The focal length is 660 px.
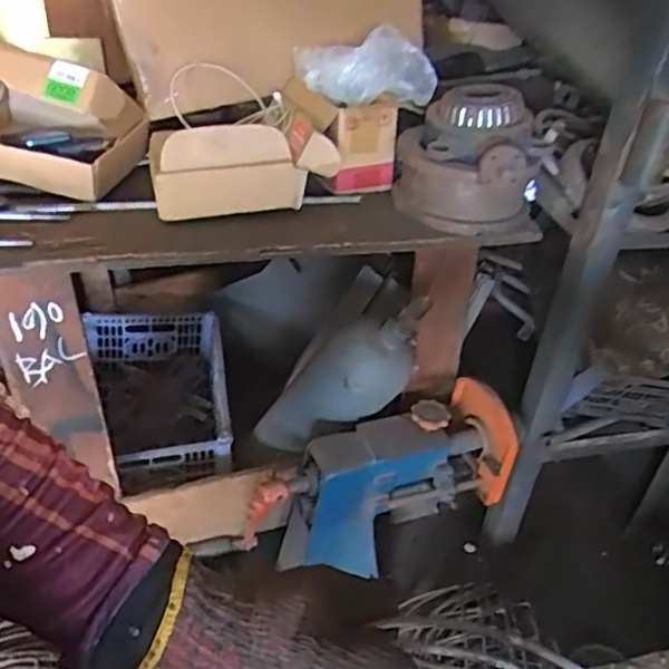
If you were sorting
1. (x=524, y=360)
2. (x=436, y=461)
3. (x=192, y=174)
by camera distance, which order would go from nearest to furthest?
1. (x=192, y=174)
2. (x=436, y=461)
3. (x=524, y=360)

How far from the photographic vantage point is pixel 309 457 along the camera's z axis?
1.141 meters

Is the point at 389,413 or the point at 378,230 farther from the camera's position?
the point at 389,413

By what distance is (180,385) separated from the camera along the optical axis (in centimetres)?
158.2

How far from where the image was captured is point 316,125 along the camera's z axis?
3.558 feet

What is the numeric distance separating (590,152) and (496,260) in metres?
0.384

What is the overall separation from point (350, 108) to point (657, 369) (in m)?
0.692

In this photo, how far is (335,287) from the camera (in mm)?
1583

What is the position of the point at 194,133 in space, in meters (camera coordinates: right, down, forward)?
(-0.214, -0.308, 1.013)

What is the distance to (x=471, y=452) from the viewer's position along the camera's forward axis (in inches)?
47.42

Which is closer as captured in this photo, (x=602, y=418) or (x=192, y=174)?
(x=192, y=174)

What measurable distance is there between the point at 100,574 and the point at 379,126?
0.865 meters

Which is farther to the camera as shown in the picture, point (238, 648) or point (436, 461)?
point (436, 461)

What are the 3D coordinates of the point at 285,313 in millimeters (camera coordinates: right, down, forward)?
(-127, -54, 1733)

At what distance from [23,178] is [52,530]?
84.0cm

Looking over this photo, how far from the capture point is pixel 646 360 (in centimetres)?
118.9

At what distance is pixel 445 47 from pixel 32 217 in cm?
109.2

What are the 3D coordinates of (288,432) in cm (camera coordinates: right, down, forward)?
(-8.9, 18.7, 126.7)

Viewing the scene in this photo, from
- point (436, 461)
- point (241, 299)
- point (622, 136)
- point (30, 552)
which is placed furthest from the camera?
point (241, 299)

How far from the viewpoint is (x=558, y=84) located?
1.302 metres

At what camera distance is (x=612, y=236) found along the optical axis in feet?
3.214

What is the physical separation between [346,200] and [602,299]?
1.754ft

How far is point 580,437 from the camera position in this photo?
4.090 ft
